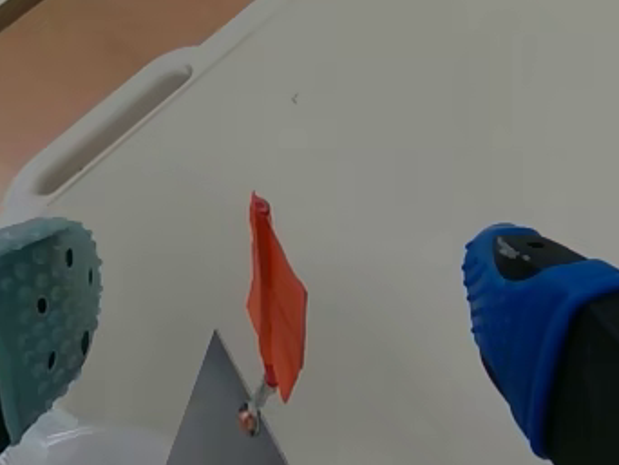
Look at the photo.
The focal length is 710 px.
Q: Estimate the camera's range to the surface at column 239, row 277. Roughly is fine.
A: It's roughly 31 cm from the lens.
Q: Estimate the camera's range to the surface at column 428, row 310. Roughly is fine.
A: It's roughly 29 cm from the lens.
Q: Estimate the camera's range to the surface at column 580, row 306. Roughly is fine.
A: It's roughly 10 cm from the lens.
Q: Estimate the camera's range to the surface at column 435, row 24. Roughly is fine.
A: It's roughly 36 cm from the lens.
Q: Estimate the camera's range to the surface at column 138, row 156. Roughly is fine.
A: It's roughly 36 cm from the lens.
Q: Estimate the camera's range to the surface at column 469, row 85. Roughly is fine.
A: It's roughly 34 cm from the lens.
